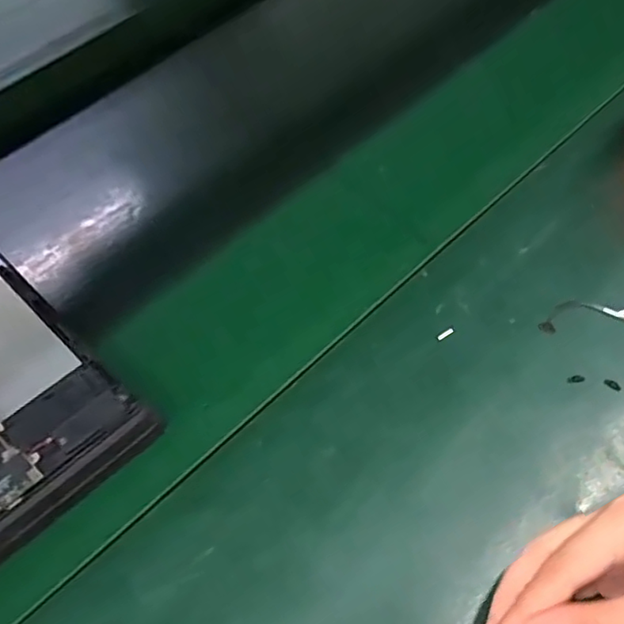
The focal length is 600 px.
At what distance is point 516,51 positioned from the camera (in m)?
0.44

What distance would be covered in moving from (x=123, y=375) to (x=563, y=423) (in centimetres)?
26.7

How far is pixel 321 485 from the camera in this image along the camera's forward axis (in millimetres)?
326

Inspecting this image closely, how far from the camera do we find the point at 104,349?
0.40 m

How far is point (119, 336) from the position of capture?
41.0cm

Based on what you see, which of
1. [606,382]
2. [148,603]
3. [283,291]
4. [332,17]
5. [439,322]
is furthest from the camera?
[332,17]

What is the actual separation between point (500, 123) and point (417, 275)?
0.462 feet

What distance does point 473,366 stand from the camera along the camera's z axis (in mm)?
350

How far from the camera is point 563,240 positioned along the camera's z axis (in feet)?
1.29

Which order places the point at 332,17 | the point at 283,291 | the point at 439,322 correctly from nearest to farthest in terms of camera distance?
the point at 439,322, the point at 283,291, the point at 332,17

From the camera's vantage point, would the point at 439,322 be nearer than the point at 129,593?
No

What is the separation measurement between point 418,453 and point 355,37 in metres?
0.43

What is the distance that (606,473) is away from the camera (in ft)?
0.99

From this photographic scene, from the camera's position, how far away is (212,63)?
59.7cm

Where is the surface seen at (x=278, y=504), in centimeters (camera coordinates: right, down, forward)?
(-1.8, 10.6, 32.2)

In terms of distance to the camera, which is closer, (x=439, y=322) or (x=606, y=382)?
(x=606, y=382)

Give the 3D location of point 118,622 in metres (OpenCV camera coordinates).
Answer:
(-0.094, 0.153, 0.295)

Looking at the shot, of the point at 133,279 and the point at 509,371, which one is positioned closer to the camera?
the point at 509,371

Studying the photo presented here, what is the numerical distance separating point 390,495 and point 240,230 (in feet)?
0.74

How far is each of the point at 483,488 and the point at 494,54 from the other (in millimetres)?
310

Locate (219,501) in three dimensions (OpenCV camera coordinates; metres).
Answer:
(-0.048, 0.104, 0.326)

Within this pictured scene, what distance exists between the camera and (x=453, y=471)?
31.8 centimetres

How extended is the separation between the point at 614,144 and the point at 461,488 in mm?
284
